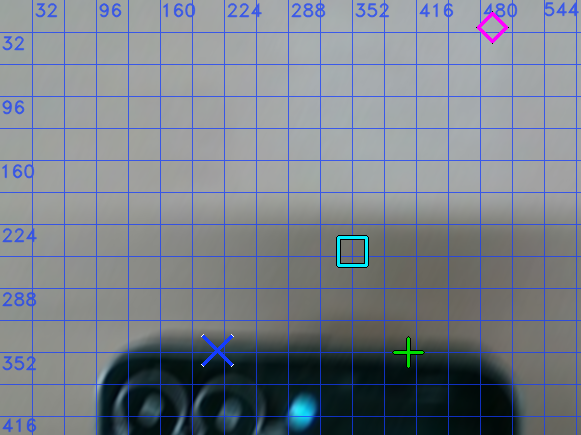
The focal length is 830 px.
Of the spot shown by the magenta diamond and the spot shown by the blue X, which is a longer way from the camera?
spot shown by the magenta diamond

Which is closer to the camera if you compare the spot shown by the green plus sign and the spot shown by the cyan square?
spot shown by the green plus sign

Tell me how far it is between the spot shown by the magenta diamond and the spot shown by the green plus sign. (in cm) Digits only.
11.9

